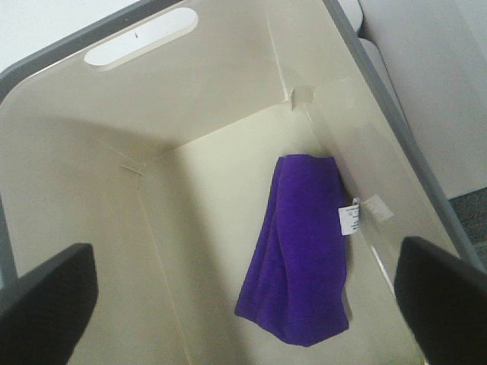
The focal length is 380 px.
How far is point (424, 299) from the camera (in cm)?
10.2
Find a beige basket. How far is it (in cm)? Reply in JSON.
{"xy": [153, 114], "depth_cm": 35.7}
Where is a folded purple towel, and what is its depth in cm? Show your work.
Position in the image: (300, 247)
Opposite edges: (291, 344), (292, 154)
Size in the image = √((292 - 291)² + (344 - 154)²) = 190 px
Actual size ≈ 17.2 cm
Distance from the camera = focal length × actual size / size in the image = 380 × 17.2 / 190 = 34.4 cm
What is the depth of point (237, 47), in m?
0.31
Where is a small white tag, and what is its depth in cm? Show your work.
Position in the image: (349, 219)
Opposite edges: (348, 206), (348, 235)
Size in the image = 235 - 206 = 29 px
Actual size ≈ 2.7 cm
Distance from the camera = focal length × actual size / size in the image = 380 × 2.7 / 29 = 35.4 cm
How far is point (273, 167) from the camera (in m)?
0.42
